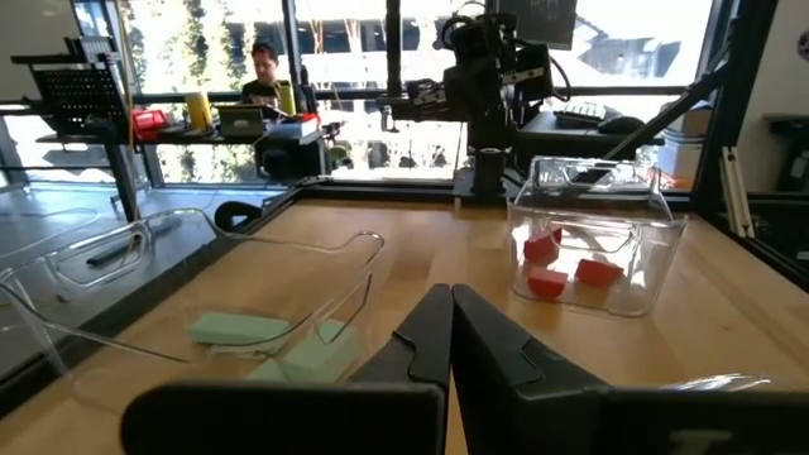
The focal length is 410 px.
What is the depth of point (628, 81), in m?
3.13
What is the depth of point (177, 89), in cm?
343.4
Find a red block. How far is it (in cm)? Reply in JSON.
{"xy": [597, 273], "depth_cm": 48.3}
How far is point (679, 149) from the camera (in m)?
2.51
